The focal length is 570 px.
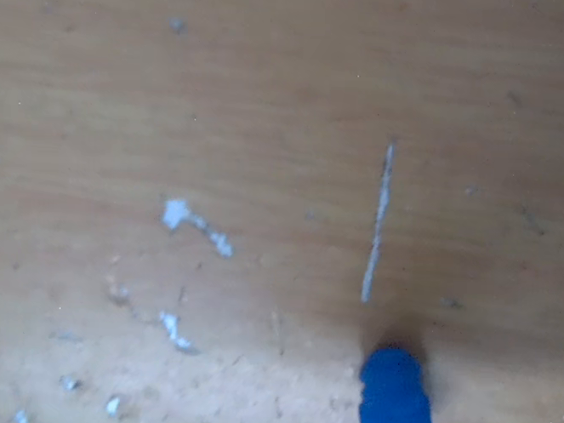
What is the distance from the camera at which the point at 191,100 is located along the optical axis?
0.114 metres

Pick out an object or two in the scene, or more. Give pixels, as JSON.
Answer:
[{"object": "loose blue stopper", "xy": [396, 408]}]

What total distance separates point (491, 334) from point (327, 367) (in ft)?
0.117

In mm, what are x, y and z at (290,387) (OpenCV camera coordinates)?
(2, 36, 124)

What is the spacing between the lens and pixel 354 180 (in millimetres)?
112

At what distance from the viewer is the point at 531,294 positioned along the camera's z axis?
112 mm

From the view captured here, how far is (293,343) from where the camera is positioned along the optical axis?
121 millimetres

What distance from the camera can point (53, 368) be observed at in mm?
131

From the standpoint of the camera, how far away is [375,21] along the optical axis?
0.106 m

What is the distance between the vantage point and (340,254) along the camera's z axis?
0.116m

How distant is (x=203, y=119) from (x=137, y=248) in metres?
0.029

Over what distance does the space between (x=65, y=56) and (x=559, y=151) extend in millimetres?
95

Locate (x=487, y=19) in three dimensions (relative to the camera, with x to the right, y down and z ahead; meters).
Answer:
(0.038, -0.032, 0.103)

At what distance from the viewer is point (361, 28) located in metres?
0.107

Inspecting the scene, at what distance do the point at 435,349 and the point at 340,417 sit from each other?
0.026 m
